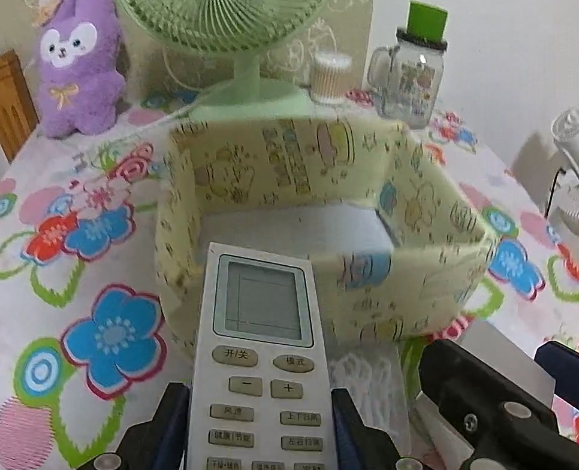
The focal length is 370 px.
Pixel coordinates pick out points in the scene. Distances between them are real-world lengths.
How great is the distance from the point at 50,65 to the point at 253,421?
519 millimetres

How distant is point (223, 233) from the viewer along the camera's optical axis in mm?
306

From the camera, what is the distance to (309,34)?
0.531 metres

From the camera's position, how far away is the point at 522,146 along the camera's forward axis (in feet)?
2.447

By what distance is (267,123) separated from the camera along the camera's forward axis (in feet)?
0.912

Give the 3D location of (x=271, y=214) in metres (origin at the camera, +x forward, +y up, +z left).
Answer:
(0.325, 0.018, 0.015)

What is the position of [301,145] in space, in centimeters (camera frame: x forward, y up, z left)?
(29.5, 7.4, -1.0)

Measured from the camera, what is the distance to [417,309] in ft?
0.730

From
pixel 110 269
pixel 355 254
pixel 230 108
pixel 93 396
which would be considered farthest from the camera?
pixel 230 108

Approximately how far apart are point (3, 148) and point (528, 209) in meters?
0.805

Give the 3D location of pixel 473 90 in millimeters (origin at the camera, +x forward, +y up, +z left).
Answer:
(636, 303, -369)

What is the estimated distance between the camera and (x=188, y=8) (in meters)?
0.299

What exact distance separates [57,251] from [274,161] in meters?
0.216

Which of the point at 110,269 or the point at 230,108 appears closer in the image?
the point at 110,269

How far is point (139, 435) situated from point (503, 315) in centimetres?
30.9

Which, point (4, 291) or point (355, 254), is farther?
point (4, 291)

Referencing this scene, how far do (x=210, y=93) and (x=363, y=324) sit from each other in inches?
15.36

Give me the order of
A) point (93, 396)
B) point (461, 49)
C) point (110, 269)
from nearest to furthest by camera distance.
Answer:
point (93, 396), point (110, 269), point (461, 49)

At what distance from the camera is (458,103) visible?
0.657 meters

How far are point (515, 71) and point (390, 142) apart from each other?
0.554m

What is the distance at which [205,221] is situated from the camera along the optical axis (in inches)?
12.30

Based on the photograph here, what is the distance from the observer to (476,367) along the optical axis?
86mm
